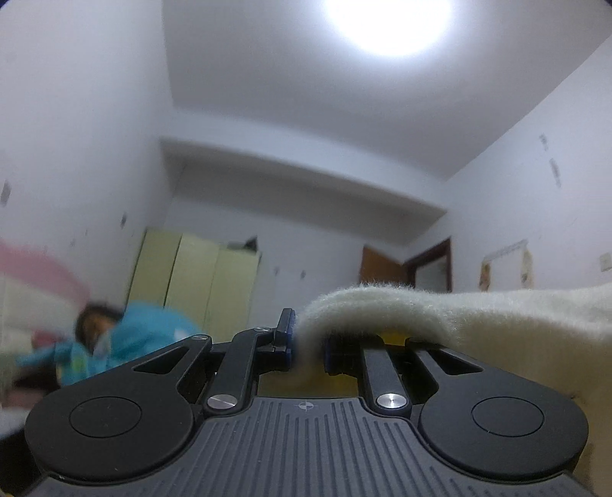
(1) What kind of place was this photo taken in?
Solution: It was taken indoors, in a room with pale, plain walls and a light on the ceiling.
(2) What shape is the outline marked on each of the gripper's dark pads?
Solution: Round, like an oval
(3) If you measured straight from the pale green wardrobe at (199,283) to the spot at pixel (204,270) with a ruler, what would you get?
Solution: 0.10 m
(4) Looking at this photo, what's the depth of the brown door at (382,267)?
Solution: 2.75 m
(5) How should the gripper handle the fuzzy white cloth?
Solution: Pinch a fold of it gently and lift slowly so that it doesn't snag or stretch.
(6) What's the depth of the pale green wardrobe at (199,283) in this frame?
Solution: 2.04 m
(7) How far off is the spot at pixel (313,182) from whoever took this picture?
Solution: 2.44 m
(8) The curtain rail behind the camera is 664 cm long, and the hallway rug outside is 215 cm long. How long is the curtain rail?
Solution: The curtain rail is 664 cm long.
